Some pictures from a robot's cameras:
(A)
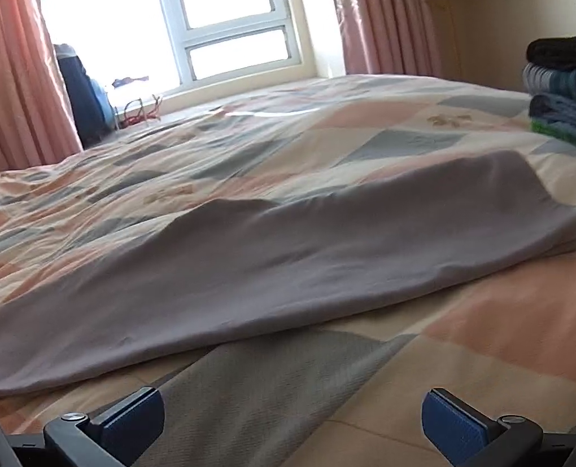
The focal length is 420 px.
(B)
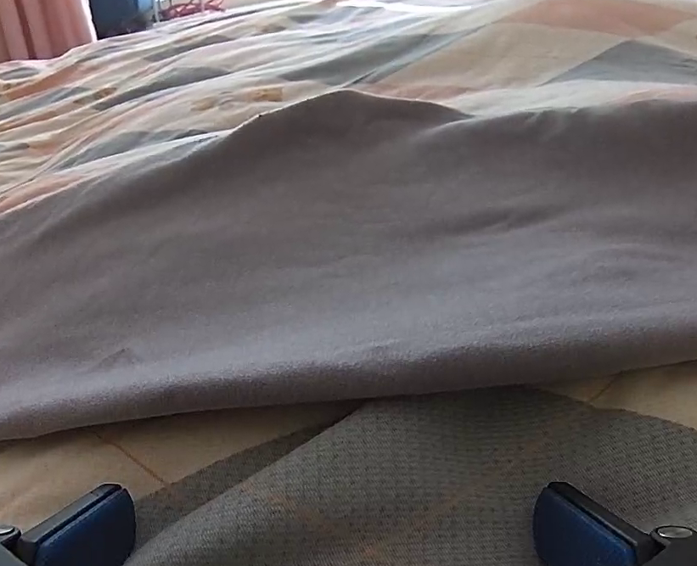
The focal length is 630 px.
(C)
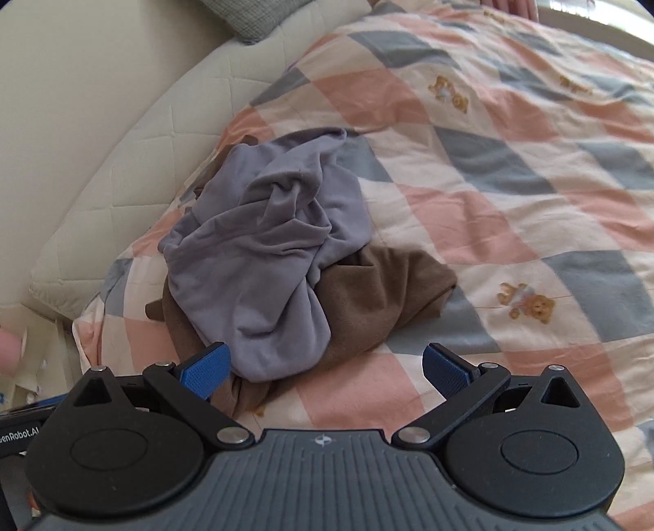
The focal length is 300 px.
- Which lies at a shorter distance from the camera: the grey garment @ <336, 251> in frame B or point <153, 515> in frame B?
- Point <153, 515> in frame B
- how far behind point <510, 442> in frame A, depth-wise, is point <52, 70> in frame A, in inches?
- 66 inches
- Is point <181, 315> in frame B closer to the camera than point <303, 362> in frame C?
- Yes
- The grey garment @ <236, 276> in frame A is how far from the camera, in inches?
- 13 inches
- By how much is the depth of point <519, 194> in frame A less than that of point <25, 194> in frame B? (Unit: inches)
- 2 inches
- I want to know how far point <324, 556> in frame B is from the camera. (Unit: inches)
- 5 inches
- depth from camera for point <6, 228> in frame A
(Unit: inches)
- 32 inches
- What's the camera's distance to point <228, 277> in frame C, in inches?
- 13 inches
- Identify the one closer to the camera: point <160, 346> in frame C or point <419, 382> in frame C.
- Point <419, 382> in frame C
